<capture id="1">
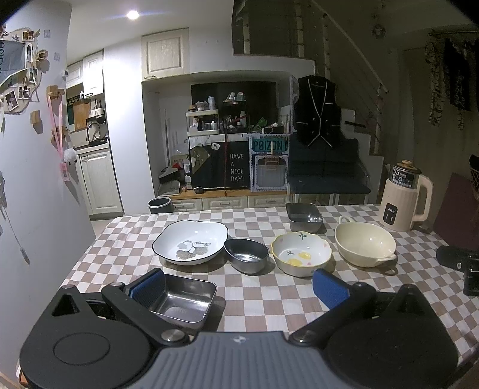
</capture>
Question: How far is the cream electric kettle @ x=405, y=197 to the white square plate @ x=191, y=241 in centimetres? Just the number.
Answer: 63.6

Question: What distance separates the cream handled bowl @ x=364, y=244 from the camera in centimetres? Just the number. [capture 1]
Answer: 52.7

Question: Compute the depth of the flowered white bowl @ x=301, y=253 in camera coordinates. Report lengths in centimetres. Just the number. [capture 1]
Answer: 50.8

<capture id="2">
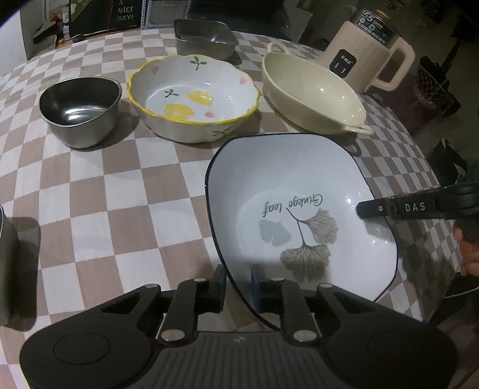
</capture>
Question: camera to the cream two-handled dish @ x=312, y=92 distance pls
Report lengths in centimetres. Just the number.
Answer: 31.2

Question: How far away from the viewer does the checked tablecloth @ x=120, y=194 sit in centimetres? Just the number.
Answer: 16.8

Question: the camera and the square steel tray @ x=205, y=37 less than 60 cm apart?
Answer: yes

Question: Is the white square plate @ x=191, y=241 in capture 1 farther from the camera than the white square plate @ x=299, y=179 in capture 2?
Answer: yes

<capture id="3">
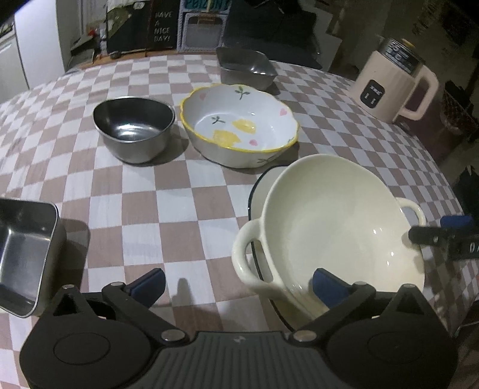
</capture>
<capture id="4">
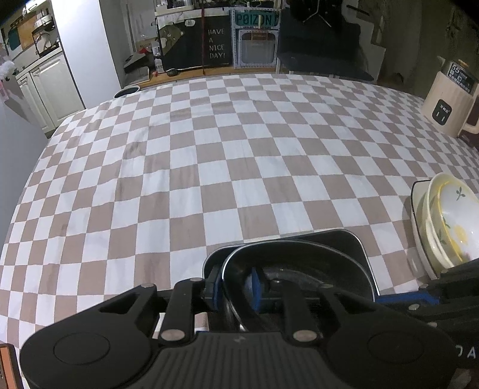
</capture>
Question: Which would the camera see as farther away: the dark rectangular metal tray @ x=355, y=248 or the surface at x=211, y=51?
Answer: surface at x=211, y=51

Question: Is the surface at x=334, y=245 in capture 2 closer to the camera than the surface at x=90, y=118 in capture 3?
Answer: yes

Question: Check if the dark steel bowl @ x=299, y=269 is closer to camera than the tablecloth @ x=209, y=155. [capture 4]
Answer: yes

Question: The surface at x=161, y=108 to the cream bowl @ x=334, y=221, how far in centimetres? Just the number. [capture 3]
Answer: 22.3

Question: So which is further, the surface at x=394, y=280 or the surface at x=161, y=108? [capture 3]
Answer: surface at x=161, y=108

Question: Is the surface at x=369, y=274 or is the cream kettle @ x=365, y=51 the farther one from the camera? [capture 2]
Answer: cream kettle @ x=365, y=51

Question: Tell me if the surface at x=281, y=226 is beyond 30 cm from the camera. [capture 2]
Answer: no

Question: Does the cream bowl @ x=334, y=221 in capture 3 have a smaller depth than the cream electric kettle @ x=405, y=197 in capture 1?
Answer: yes

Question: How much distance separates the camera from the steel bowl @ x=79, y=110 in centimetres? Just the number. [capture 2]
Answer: 18.4

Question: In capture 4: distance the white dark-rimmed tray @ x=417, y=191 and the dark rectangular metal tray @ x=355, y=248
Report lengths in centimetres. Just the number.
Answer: 13.4

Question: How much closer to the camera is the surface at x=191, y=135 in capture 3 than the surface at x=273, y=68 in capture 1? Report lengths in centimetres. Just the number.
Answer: 135.5

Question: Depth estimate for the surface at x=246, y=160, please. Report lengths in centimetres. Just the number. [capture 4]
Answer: 26.8

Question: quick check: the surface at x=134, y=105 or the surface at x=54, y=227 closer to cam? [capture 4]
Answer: surface at x=54, y=227

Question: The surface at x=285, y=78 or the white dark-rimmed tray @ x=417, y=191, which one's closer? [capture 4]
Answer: white dark-rimmed tray @ x=417, y=191

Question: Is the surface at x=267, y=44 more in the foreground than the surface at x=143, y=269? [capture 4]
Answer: no

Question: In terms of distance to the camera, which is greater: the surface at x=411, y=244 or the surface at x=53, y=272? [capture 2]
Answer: surface at x=411, y=244

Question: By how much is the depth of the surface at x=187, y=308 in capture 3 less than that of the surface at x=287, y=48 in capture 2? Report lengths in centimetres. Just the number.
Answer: 11.6

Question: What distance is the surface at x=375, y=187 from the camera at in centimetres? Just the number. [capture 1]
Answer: 210.1

